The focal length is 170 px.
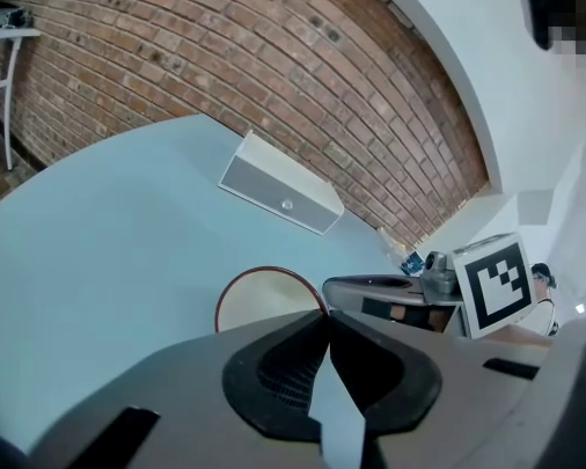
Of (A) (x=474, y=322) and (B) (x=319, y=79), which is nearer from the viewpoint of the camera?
(A) (x=474, y=322)

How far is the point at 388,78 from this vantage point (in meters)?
0.39

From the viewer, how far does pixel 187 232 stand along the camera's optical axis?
198 millimetres

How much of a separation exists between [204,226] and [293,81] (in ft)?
1.65

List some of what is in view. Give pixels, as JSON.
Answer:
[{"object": "cup", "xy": [268, 297]}]

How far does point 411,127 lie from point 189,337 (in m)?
0.80

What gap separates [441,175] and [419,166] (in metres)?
0.15

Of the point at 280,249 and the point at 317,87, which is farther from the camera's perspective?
the point at 317,87

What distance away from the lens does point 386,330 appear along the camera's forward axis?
73 millimetres

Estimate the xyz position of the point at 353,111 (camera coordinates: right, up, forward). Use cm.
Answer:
(18.8, 40.7, 47.7)

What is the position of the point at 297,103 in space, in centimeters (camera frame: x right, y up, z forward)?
(0.0, 40.7, 46.8)

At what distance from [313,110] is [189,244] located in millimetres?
528

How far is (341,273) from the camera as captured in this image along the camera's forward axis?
33.4cm

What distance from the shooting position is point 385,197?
2.239 feet

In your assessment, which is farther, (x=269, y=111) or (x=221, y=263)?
(x=269, y=111)

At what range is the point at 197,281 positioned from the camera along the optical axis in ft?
0.55

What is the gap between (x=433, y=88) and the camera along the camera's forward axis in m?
0.39

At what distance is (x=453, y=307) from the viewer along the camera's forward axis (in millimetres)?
92
